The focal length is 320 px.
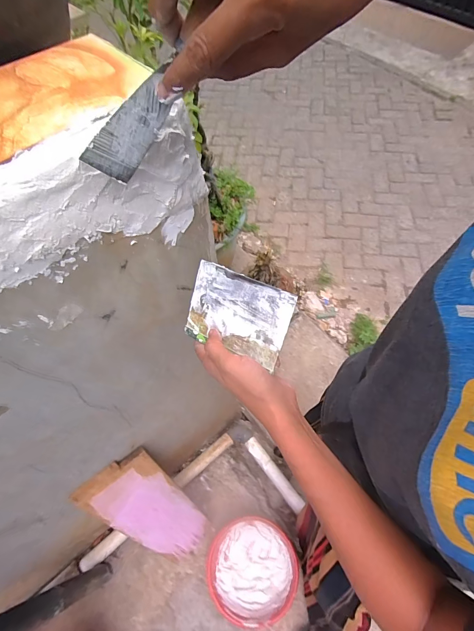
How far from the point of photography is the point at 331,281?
5.454 feet

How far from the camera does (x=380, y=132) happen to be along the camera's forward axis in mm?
2209

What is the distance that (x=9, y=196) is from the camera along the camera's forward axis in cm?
21.1

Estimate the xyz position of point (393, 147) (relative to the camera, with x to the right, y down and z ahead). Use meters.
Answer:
(1.049, -1.131, 2.134)

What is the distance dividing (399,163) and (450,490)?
2.339m

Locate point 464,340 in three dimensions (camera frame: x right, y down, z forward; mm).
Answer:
(152, 17, 212)

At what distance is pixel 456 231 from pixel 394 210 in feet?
1.121

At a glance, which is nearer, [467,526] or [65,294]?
[467,526]

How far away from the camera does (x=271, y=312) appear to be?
0.308 meters

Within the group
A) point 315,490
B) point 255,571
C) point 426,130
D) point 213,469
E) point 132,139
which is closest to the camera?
point 132,139

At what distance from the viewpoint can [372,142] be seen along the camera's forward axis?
214.9 centimetres

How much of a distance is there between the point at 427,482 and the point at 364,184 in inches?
83.39

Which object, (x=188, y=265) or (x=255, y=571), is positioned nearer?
(x=188, y=265)

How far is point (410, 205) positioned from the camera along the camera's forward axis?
6.121 ft

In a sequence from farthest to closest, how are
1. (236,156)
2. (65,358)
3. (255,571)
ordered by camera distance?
(236,156) > (255,571) > (65,358)

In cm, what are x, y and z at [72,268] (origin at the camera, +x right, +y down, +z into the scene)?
(-14.1, -4.1, 27.3)

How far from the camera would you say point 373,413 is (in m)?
0.299

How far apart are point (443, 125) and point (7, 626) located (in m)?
3.097

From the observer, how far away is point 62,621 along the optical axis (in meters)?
0.916

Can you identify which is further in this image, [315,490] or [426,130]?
[426,130]

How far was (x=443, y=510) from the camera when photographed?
0.184 metres

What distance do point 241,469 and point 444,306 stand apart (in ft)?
3.506

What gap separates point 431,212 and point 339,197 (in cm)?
51.8
